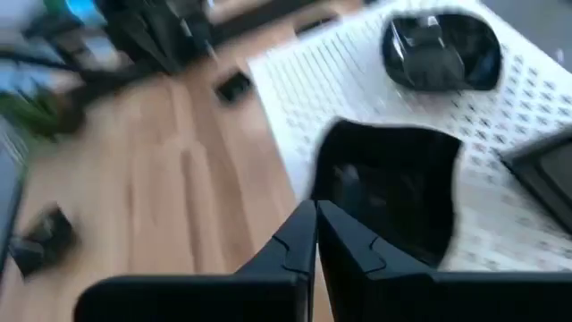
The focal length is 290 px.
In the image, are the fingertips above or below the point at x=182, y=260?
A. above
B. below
A
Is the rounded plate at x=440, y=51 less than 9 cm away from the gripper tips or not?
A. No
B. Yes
A
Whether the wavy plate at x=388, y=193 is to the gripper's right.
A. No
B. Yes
B
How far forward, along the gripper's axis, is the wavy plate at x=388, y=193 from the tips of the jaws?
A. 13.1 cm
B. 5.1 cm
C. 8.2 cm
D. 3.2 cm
C
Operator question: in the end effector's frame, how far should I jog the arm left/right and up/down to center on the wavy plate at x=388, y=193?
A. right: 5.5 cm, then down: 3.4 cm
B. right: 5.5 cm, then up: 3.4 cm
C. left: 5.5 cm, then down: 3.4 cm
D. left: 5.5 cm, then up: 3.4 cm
A
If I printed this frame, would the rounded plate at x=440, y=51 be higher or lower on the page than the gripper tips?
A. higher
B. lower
A
